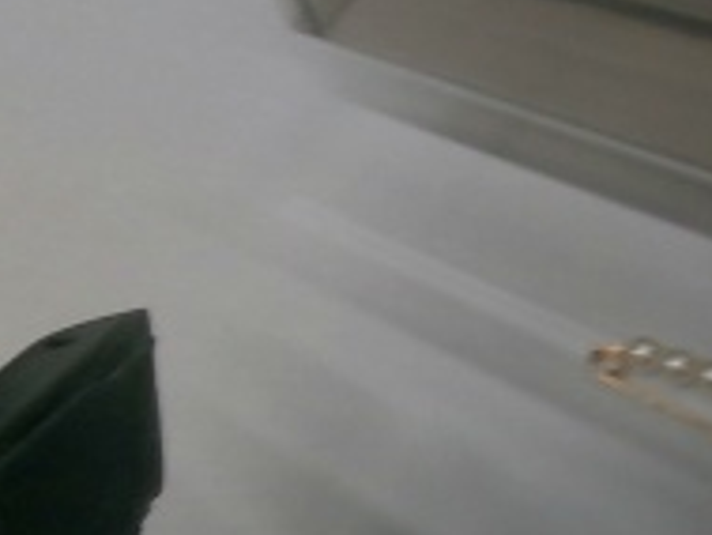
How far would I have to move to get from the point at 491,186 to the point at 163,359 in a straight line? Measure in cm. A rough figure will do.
7 cm.
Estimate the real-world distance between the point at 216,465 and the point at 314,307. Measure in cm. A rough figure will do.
3 cm.
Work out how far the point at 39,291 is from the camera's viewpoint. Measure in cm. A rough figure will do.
17 cm.
